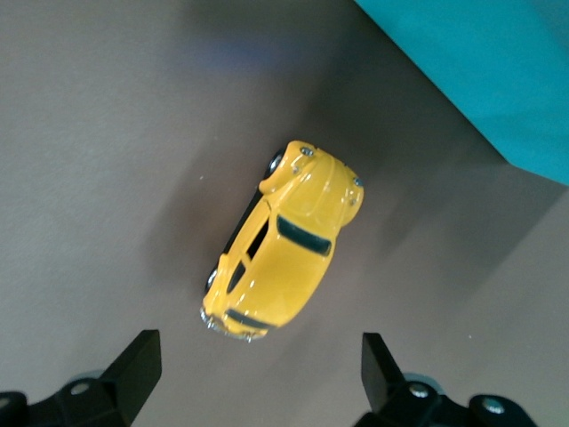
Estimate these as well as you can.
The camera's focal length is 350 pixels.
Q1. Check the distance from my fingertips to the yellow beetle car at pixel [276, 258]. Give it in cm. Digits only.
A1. 4.2

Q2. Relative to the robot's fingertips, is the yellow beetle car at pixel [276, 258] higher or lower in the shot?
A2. higher

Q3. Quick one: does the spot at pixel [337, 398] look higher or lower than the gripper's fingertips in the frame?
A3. lower

